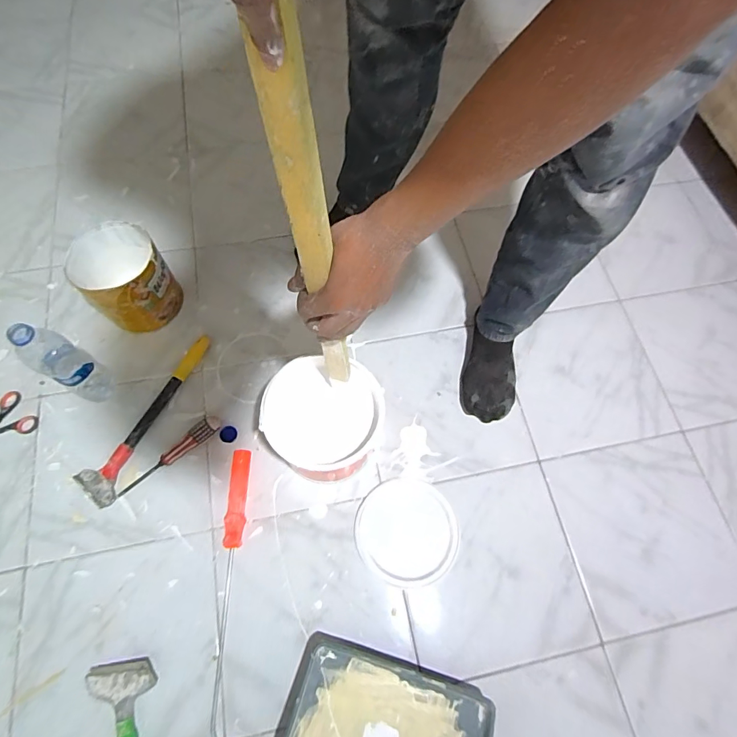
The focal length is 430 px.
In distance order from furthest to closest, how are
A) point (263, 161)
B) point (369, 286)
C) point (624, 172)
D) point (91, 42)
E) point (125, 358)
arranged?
point (91, 42) → point (263, 161) → point (125, 358) → point (624, 172) → point (369, 286)

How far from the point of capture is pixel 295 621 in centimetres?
70.8

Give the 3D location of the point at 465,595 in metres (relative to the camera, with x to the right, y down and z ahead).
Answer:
(0.165, 0.385, 0.733)

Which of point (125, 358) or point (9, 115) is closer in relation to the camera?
point (125, 358)

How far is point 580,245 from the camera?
0.619 m

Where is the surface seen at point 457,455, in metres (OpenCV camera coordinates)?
(0.170, 0.167, 0.823)

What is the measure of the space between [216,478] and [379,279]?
0.536 m

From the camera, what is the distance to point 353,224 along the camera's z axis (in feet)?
1.353

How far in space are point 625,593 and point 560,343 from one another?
0.481m

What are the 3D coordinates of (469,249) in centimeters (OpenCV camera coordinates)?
(23.1, -27.3, 99.5)

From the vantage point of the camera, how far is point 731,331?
0.961m

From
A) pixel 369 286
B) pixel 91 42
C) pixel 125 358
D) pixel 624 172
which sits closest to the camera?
pixel 369 286

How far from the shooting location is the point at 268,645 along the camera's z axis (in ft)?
2.275

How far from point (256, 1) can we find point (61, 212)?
1049 millimetres

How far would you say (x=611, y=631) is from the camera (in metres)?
0.727

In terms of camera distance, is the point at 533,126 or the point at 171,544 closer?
the point at 533,126

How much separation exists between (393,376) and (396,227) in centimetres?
50.9

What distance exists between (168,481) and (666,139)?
880 mm

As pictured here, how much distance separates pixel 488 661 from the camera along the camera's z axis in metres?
0.696

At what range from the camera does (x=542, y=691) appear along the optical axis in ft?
2.320

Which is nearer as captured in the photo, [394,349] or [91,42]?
[394,349]

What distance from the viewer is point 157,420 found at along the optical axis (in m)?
0.813

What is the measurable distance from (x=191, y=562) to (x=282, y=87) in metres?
0.728
